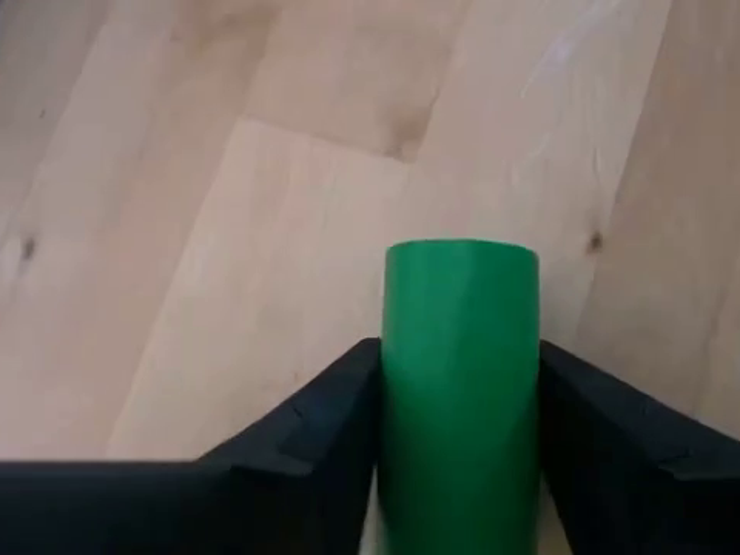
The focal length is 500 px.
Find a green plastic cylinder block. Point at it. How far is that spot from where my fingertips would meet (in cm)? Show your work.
Where the fingertips would meet: pixel (452, 370), depth ≈ 11.0 cm
Green plastic cylinder block: pixel (460, 370), depth ≈ 8.2 cm
Forward = object depth - fingertip depth = 8.2 - 11.0 = -2.8 cm
Right of the fingertips ≈ -0.1 cm
Down from the fingertips ≈ -0.5 cm
Total distance = sqrt(forward^2 + right^2 + down^2) = sqrt((-2.8)^2 + (-0.1)^2 + (-0.5)^2) = 2.8 cm
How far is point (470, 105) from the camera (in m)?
0.108
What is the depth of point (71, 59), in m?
0.119
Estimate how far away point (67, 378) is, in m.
0.104
